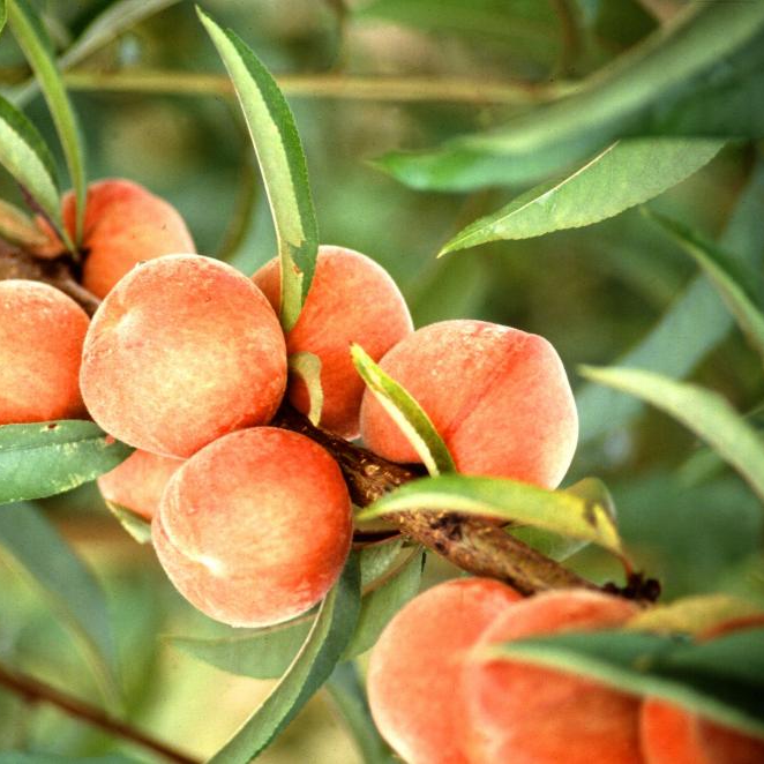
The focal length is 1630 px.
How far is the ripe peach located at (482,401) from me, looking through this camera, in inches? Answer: 18.5 inches
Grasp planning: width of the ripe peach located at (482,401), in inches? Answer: 2.3 inches
